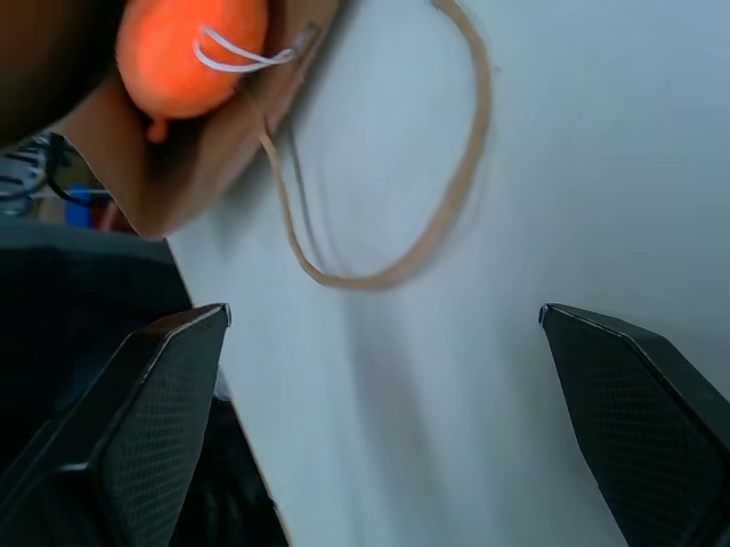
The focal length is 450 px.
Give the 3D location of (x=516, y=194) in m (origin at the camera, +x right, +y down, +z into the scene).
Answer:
(0.040, -0.019, 0.115)

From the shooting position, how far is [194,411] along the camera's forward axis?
7.8 centimetres

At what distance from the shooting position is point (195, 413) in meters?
0.079

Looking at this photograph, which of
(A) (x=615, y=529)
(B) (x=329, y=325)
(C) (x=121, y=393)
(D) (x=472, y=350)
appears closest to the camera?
(C) (x=121, y=393)

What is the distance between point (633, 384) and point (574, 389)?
1.9 centimetres

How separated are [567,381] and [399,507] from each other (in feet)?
0.237

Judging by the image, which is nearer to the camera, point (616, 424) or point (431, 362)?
point (616, 424)

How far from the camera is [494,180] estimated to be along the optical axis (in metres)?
0.118

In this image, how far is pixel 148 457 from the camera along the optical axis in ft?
0.202

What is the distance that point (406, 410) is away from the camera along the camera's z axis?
136 mm

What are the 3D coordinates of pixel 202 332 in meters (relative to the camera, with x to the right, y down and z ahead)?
(-0.030, 0.012, 0.086)

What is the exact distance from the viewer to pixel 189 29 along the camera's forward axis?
16.2 centimetres

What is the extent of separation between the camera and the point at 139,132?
204 millimetres

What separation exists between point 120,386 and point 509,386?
85mm

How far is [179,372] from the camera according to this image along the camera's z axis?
74mm

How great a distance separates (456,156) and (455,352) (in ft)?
0.179

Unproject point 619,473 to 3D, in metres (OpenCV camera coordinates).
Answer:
(0.042, 0.033, 0.073)

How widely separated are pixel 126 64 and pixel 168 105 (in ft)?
0.068

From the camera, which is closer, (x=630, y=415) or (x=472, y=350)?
(x=630, y=415)

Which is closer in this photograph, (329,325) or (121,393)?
(121,393)

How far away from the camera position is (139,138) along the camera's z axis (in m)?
0.204

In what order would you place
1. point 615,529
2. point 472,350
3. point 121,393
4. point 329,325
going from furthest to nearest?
point 329,325 > point 472,350 > point 615,529 > point 121,393

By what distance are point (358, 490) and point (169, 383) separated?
99 millimetres
